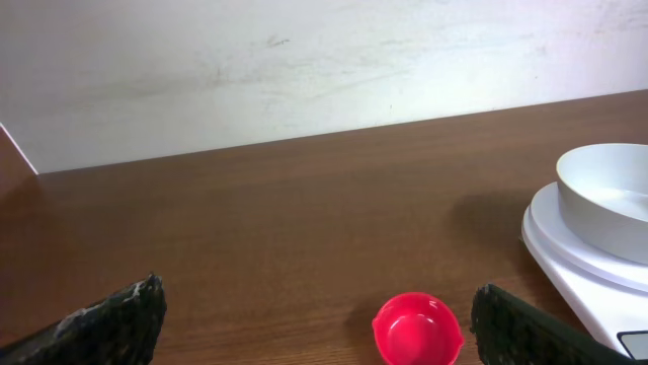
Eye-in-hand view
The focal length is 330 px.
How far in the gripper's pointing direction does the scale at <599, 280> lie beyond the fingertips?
11.9 cm.
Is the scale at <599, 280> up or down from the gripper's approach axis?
Down.
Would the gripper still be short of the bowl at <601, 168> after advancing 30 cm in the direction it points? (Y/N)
N.
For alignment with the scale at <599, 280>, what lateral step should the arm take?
Right by 20.9 cm.
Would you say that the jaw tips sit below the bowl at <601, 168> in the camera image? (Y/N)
Y.
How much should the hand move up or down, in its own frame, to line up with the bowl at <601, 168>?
Down by 4.7 cm.
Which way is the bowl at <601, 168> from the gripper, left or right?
Right.
